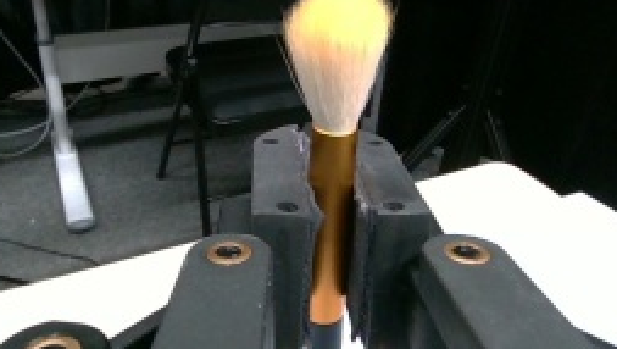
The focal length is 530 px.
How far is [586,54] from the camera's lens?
3.944 ft

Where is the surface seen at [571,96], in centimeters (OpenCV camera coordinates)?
(61.2, -18.2, 125.6)

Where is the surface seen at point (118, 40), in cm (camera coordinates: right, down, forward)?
(-55.5, -39.1, 150.8)

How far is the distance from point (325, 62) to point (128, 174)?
158.0 centimetres

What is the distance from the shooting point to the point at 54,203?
56.17 inches

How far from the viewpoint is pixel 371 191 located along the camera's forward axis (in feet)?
0.290

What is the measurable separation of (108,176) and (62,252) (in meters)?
0.332

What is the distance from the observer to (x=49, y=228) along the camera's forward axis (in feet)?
4.396

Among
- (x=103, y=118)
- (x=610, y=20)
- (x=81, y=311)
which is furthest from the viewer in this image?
(x=103, y=118)

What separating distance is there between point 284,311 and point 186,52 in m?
1.045

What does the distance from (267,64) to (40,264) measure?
0.734 m

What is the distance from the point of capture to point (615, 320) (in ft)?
1.390

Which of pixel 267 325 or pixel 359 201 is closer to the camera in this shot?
pixel 267 325

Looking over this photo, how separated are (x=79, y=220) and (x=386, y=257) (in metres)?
1.376

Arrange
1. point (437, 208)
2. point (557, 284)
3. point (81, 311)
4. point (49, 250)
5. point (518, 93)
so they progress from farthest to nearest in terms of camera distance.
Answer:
point (518, 93) → point (49, 250) → point (437, 208) → point (557, 284) → point (81, 311)

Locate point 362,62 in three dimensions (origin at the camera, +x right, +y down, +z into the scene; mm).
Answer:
(9, -18, 85)

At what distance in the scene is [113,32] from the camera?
1511mm

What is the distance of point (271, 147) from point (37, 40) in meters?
1.481

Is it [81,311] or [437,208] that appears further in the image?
[437,208]

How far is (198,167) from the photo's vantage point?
118.6 centimetres

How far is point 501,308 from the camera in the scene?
0.065m

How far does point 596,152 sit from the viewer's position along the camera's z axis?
123.0 centimetres

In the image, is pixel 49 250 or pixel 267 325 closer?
pixel 267 325
